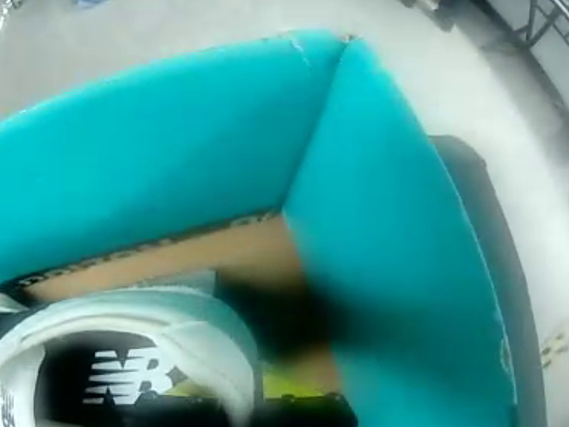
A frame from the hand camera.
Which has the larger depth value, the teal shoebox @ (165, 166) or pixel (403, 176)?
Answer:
the teal shoebox @ (165, 166)
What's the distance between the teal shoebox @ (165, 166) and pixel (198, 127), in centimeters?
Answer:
2.4 cm
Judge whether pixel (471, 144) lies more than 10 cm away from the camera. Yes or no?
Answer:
yes
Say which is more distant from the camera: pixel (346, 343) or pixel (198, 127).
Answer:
pixel (346, 343)
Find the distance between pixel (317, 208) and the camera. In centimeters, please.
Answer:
16.2 cm
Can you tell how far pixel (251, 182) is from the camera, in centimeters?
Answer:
16.4 cm
